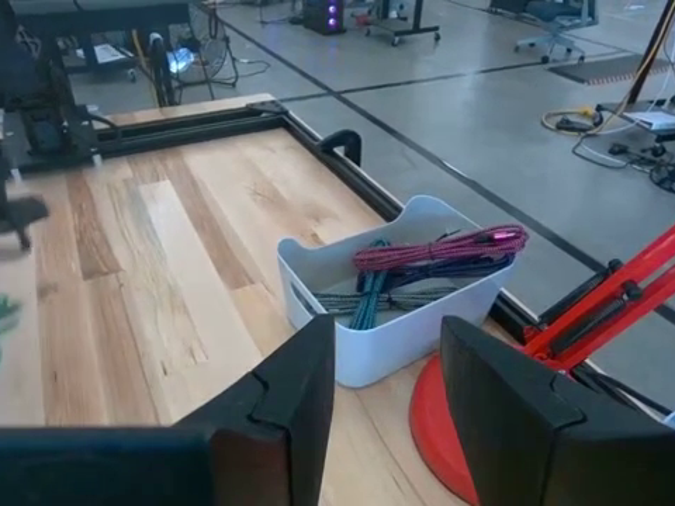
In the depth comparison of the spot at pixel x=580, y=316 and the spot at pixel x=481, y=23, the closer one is the spot at pixel x=580, y=316.
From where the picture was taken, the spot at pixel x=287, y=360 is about 80 mm away.
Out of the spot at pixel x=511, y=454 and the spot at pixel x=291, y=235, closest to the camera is the spot at pixel x=511, y=454.
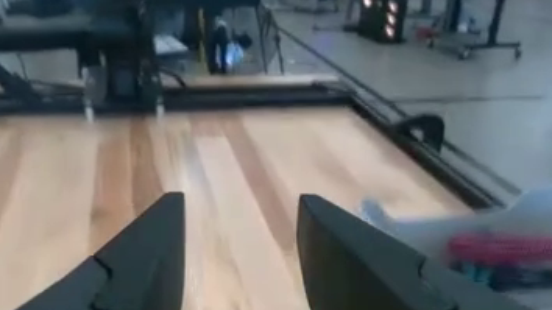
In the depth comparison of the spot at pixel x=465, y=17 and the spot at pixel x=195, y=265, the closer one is the spot at pixel x=195, y=265.
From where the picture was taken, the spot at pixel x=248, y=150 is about 638 mm away.
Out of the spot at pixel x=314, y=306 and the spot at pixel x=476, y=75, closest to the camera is the spot at pixel x=314, y=306.
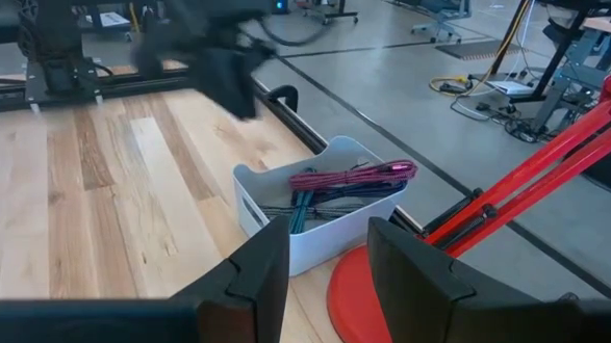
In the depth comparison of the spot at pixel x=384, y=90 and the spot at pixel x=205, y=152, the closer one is the spot at pixel x=205, y=152.
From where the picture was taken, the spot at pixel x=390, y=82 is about 3111 mm away.
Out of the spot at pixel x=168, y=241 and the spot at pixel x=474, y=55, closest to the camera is the spot at pixel x=168, y=241.
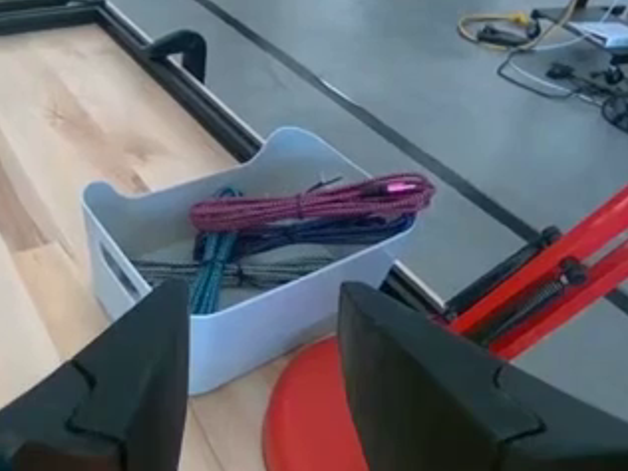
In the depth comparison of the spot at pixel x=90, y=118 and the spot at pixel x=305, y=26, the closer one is the spot at pixel x=90, y=118.
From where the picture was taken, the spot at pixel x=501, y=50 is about 3144 mm away.
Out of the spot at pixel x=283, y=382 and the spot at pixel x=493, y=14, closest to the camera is the spot at pixel x=283, y=382.
